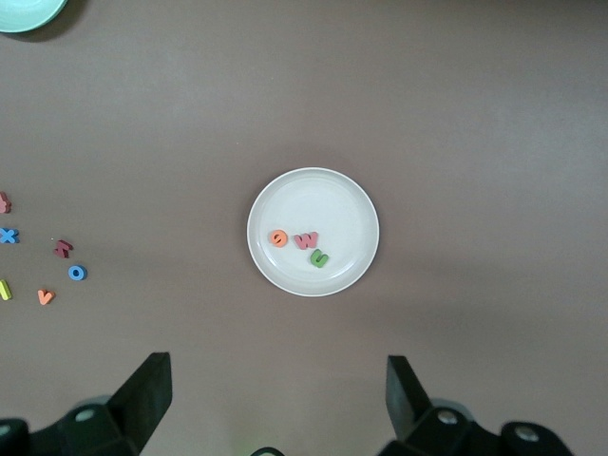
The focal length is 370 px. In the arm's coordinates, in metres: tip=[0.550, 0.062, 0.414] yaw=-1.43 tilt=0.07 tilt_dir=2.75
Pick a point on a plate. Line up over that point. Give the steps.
Plate: at (321, 201)
Going straight down, the gripper lands at: (305, 222)
Offset right in the image ≈ 0.025 m
Offset up in the image ≈ 0.032 m
Image right, in the arm's axes = (cos(yaw), sin(yaw)) = (cos(-1.43), sin(-1.43)) = (0.140, -0.990)
Image up, in the arm's axes = (-sin(yaw), cos(yaw)) = (0.990, 0.140)
Move = offset right × image right + offset up × image up = 0.025 × (0.140, -0.990) + 0.032 × (0.990, 0.140) = (0.035, -0.020) m
Goal = tip + move = (0.550, 0.062) + (0.035, -0.020) = (0.585, 0.042) m
Length of the move = √(0.035² + (-0.020)²) = 0.040 m
Lined up before the move (within 0.02 m)? 0.040 ≥ 0.02, so no
